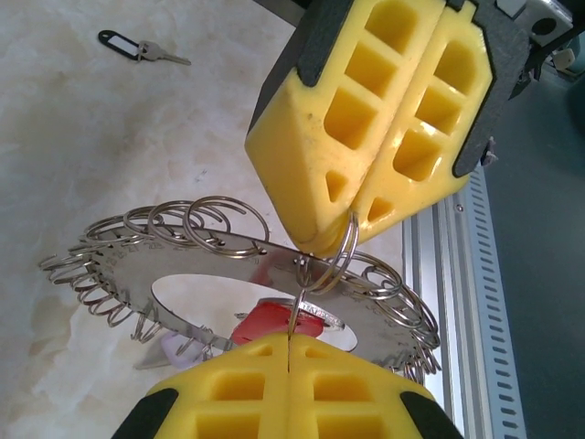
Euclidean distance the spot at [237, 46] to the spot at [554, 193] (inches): 19.2
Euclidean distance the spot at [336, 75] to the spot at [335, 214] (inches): 1.2
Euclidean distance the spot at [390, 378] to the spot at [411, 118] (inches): 2.2
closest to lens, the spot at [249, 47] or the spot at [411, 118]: spot at [411, 118]
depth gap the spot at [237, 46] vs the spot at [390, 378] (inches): 13.8
